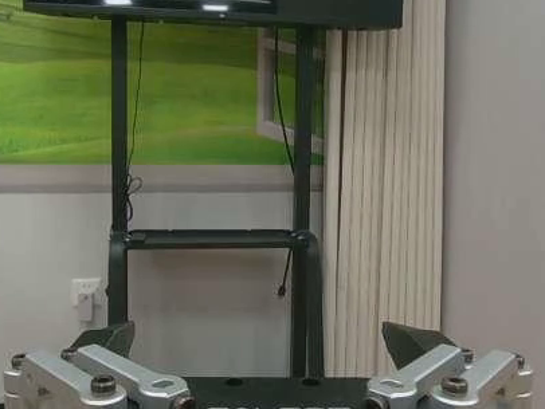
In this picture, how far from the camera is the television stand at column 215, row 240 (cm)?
I'd say 130.4 cm.
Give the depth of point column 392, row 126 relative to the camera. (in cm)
155.8 cm from the camera.
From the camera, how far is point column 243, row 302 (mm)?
Depth: 1625 mm.
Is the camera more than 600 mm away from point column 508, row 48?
Yes.
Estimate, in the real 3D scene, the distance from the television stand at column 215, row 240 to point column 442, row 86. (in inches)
Around 32.4 in, point to point.
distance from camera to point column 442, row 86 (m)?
Its depth is about 1.578 m.
